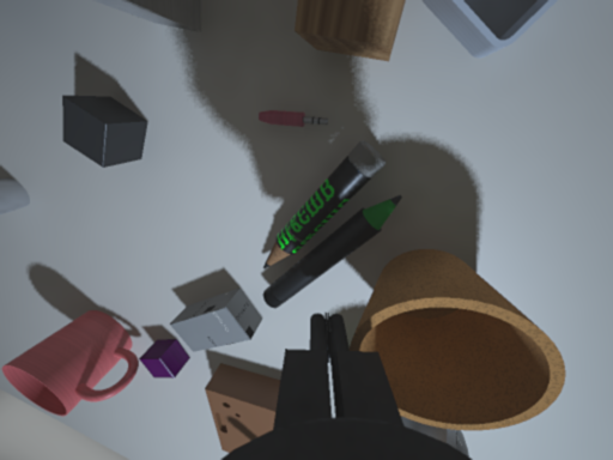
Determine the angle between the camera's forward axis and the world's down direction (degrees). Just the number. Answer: 30
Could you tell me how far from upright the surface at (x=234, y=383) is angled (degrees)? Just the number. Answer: 0
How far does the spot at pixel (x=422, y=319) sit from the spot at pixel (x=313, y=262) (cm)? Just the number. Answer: 9
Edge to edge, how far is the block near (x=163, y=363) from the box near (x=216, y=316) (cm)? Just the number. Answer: 5
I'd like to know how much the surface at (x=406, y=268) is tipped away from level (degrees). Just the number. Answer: 77
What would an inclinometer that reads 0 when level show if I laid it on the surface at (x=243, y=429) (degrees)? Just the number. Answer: 0
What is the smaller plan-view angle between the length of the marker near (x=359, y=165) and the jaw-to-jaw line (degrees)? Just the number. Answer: 52
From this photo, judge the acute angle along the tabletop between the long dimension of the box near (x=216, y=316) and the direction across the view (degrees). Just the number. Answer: 30
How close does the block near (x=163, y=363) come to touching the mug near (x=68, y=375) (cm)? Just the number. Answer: 1
